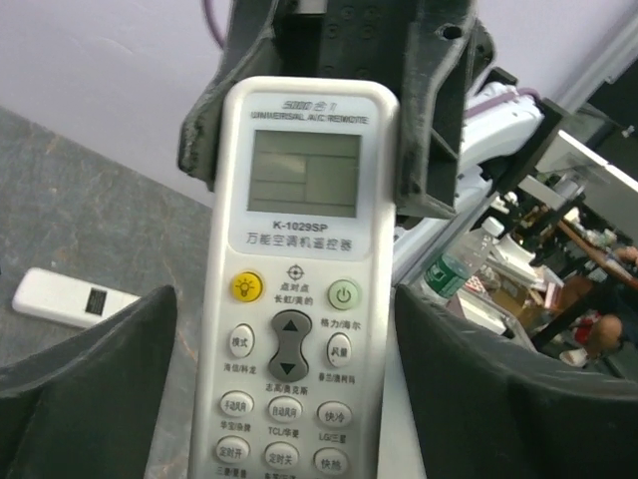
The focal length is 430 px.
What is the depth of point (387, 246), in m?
0.110
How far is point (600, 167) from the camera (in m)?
0.846
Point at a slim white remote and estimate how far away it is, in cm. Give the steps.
Pixel: (60, 298)
Edges: (69, 325), (80, 279)
Apparent size = sqrt((80 - 69)**2 + (325 - 279)**2) = 47 px
Real size ~ 5.2 cm
Distance = focal length * real size / apparent size = 430 * 5.2 / 47 = 47.6 cm
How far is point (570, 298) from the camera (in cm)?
316.3
